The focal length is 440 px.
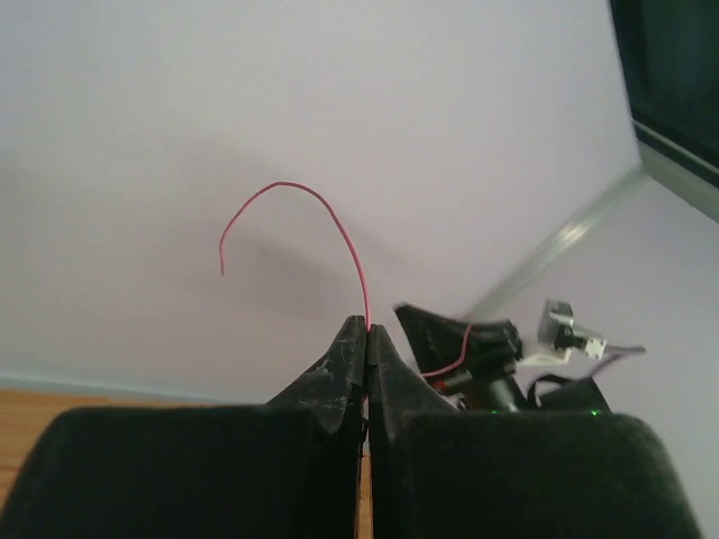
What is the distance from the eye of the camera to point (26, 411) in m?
0.573

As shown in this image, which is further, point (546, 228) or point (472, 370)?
point (546, 228)

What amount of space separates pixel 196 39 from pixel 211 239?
256 mm

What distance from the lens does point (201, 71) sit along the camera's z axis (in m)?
0.451

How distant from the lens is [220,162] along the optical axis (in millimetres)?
529

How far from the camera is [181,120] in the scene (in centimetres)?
47.5

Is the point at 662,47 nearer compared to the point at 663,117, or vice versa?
the point at 662,47

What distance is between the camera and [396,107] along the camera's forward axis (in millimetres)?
589

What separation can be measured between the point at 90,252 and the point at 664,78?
11.670 feet

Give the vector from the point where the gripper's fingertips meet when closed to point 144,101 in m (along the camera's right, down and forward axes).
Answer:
(-0.227, -0.195, 0.296)

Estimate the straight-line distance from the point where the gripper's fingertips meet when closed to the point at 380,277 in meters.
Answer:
0.691

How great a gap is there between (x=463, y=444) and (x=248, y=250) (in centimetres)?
63.9

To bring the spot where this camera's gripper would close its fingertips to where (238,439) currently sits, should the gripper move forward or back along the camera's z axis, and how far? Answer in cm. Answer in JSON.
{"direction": "back", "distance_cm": 11.6}

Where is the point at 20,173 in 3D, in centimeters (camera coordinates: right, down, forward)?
(-35.0, -10.1, 43.9)

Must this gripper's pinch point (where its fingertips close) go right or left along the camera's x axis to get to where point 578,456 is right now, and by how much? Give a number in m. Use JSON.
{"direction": "right", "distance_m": 0.017}

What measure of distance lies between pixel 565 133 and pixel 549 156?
0.160 ft

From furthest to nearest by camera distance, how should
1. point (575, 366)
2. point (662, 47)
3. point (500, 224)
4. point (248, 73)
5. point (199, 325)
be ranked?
point (662, 47)
point (575, 366)
point (500, 224)
point (199, 325)
point (248, 73)

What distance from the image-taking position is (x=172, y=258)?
592 mm

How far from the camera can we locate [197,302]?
66.7 centimetres

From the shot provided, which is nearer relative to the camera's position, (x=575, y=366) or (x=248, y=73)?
(x=248, y=73)

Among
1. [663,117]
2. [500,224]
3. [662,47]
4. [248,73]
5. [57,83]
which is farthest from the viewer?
[663,117]

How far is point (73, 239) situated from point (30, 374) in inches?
9.68

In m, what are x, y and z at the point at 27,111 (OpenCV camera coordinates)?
(-0.318, -0.152, 0.407)

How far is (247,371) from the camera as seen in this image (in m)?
0.843

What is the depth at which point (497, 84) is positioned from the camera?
64.1 cm

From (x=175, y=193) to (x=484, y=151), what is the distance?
0.484 m

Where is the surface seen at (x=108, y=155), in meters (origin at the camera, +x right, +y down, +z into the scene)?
(-0.276, -0.126, 0.465)
